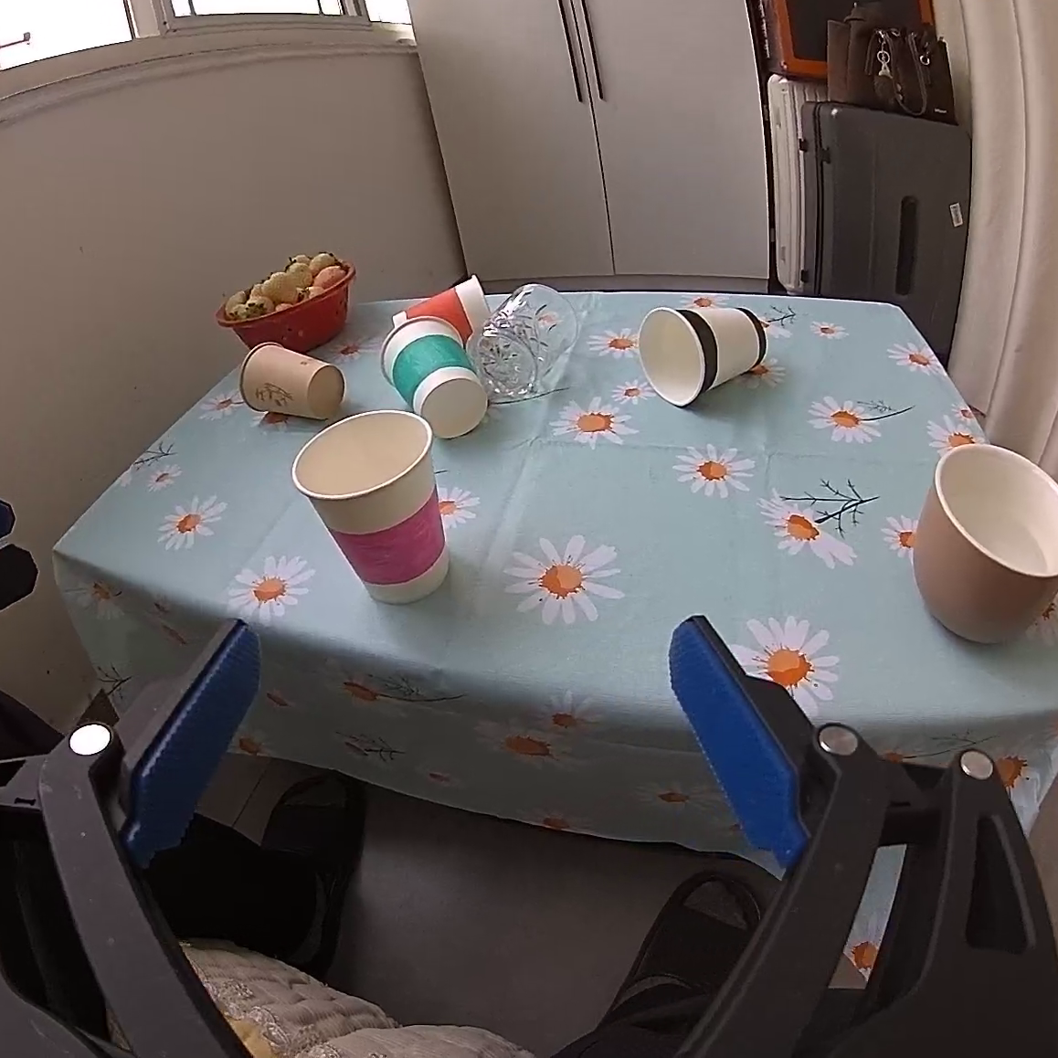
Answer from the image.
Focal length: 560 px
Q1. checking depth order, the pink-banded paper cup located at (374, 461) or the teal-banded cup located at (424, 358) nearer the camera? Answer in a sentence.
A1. The pink-banded paper cup is closest.

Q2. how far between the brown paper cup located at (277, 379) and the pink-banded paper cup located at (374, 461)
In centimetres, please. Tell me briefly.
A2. Just about 23.3 centimetres.

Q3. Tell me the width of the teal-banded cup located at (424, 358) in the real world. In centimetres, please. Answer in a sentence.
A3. That'd be about 5.9 centimetres.

